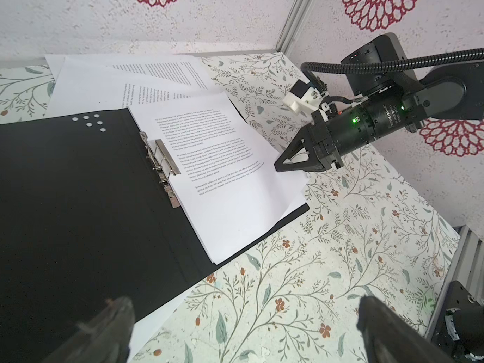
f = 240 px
If the metal spine clip stays perfectly still, does the gripper have to move to the right to line up with it?
A. Yes B. No
B

would the gripper's fingertips end up beyond the metal spine clip after going 42 centimeters forward?
A. No B. Yes
B

